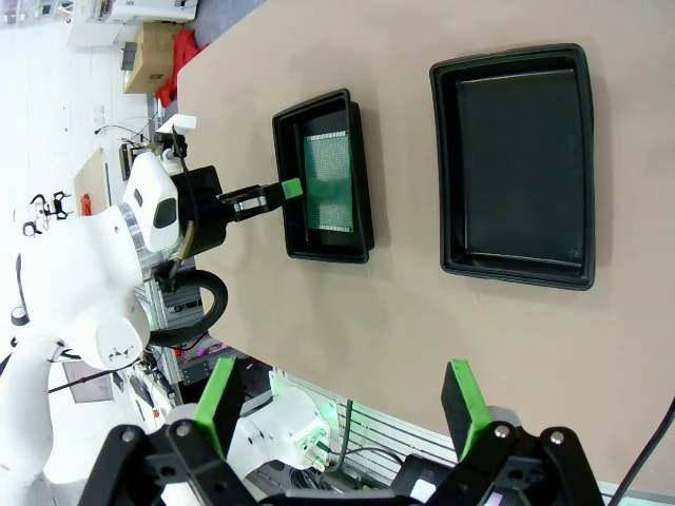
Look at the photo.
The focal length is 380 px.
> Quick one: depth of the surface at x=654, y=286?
8.9 inches
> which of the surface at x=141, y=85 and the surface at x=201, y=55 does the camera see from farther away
the surface at x=141, y=85
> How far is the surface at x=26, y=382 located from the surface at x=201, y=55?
24.5 inches
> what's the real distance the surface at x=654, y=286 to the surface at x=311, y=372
18.7 inches
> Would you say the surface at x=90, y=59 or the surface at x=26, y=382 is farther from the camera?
the surface at x=90, y=59
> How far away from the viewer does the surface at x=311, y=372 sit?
22.3 inches
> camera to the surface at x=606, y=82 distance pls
8.7 inches
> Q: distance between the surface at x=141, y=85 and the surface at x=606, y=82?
122.8 inches
